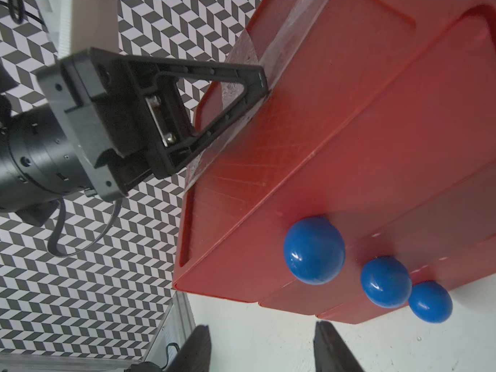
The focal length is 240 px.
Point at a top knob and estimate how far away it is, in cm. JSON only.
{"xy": [313, 250], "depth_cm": 11.0}
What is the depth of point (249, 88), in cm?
15.3
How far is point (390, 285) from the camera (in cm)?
14.8
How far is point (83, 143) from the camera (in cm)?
11.8
